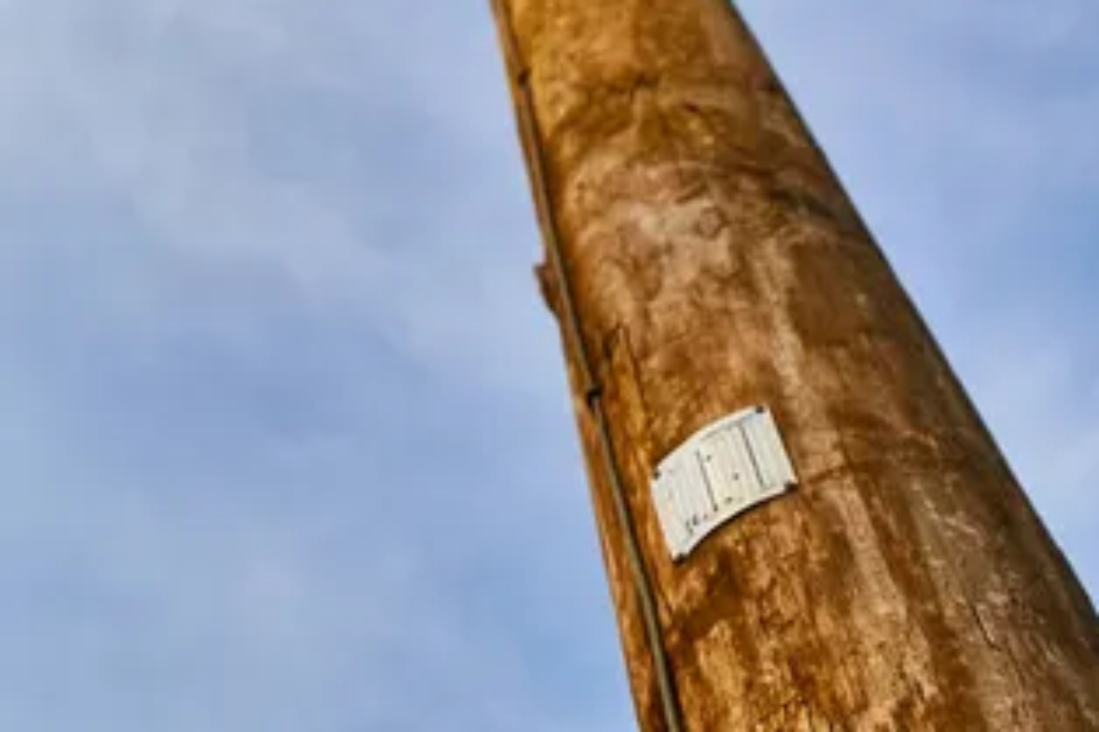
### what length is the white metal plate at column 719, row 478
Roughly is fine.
3 inches

